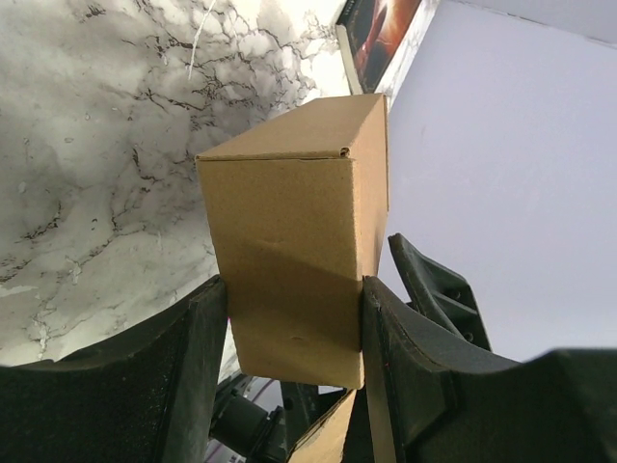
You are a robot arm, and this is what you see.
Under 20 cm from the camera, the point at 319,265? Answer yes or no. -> yes
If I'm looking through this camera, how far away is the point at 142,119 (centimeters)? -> 17.3 cm
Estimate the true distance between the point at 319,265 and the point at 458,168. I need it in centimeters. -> 68.6 cm
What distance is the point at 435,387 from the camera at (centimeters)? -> 6.0 cm
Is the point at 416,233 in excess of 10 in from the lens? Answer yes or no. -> yes
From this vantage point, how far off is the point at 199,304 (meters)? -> 0.109 m
